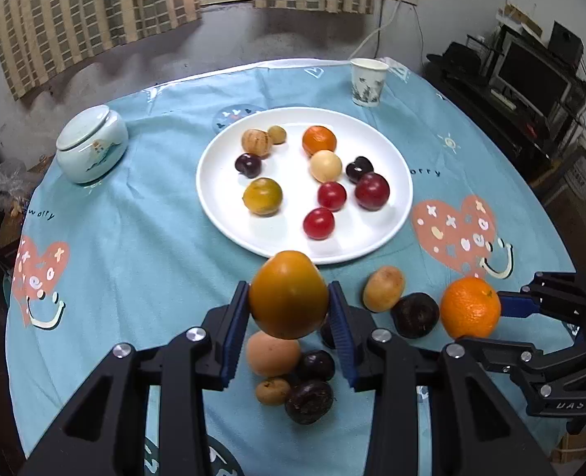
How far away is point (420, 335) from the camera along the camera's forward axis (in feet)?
0.667

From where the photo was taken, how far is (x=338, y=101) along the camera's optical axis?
0.411 metres

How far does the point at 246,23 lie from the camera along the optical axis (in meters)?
0.692

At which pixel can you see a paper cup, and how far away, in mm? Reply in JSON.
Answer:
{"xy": [368, 82], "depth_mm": 368}

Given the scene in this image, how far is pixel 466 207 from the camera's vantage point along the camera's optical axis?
0.963 feet

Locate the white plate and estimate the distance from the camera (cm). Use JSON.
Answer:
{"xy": [222, 192], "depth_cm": 27.9}

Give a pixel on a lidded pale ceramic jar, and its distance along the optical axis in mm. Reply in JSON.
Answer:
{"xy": [92, 147], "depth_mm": 261}

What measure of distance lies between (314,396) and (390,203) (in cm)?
21.9

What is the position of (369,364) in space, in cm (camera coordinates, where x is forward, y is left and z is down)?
(7.0, -2.4, 4.0)

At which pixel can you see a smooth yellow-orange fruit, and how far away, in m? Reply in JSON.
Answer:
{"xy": [288, 295], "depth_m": 0.103}

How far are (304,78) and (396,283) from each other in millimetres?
448

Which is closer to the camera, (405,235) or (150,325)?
(150,325)

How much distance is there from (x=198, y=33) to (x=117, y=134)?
717 millimetres

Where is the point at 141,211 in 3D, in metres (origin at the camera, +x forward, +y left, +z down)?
(0.271, 0.187, -0.031)

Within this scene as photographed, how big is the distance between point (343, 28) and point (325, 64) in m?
0.577

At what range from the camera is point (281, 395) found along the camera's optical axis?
17.1 centimetres

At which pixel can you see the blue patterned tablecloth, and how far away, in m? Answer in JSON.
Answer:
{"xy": [131, 250], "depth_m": 0.249}

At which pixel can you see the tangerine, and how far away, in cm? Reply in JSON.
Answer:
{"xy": [470, 307], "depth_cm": 11.7}

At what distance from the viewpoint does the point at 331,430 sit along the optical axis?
0.170m

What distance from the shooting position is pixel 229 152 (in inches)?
12.18

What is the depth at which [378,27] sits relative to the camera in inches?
30.62

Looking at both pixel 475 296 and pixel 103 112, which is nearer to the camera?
pixel 475 296

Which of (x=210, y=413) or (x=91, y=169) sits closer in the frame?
(x=210, y=413)
